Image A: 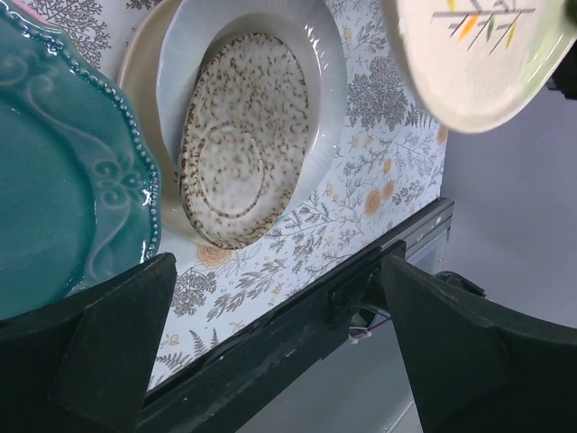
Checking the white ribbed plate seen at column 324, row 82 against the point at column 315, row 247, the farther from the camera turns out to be the point at column 315, row 247.
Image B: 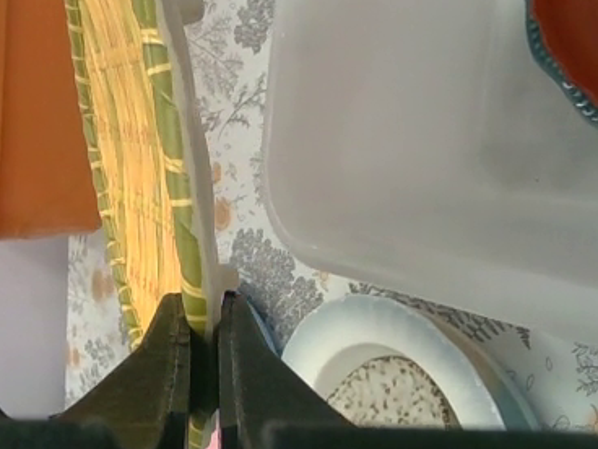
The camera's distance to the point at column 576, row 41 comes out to 281 millimetres.
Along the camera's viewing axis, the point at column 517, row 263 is 221 millimetres out.
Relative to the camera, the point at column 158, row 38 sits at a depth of 108 millimetres.
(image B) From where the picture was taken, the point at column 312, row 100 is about 302 millimetres away.
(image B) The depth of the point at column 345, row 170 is 316 millimetres.
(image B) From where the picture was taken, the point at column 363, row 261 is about 262 millimetres away.
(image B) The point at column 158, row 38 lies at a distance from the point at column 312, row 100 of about 198 millimetres.
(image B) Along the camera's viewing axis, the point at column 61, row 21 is 622 millimetres out.
